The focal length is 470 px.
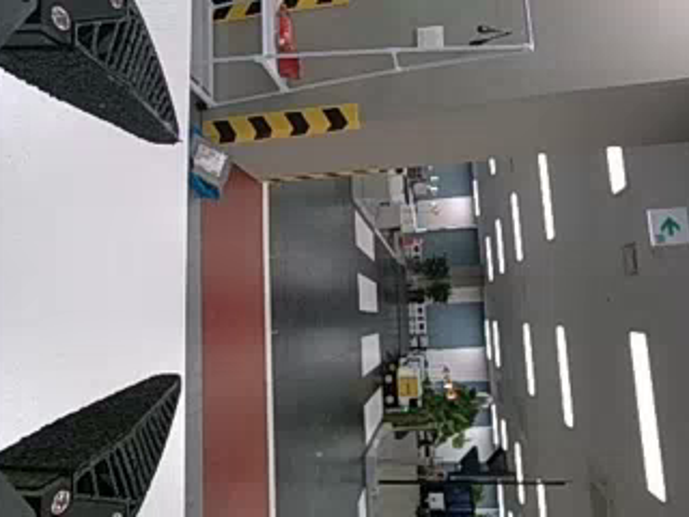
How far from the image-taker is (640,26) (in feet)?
6.45

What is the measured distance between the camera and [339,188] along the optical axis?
586.2 centimetres

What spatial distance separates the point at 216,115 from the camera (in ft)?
7.65

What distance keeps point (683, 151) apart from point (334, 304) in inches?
136.47

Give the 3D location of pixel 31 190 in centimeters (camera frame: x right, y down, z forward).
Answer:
(-25.3, -5.5, 38.5)

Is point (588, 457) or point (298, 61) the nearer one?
point (298, 61)

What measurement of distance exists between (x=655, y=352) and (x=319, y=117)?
299.8 centimetres

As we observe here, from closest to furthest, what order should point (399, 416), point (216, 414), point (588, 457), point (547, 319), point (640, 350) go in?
point (216, 414)
point (640, 350)
point (588, 457)
point (547, 319)
point (399, 416)

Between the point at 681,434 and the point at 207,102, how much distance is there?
3.61 meters

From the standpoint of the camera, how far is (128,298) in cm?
48.5

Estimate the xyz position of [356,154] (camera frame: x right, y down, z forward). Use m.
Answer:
(0.069, -0.590, 2.639)

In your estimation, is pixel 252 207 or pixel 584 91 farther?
pixel 252 207

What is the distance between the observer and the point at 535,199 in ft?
23.17

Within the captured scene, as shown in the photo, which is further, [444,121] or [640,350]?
[640,350]

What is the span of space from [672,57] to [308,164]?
1.85 m

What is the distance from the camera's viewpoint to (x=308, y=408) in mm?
3939

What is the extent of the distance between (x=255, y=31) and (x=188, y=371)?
168.4 cm

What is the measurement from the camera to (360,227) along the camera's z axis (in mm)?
7288

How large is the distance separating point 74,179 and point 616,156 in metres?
4.25

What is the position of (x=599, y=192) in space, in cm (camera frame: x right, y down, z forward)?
(238.7, -61.4, 425.1)

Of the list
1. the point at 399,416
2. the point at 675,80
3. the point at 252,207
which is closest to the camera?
the point at 675,80

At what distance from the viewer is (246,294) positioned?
2857mm

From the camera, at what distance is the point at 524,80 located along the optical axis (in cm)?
204.6
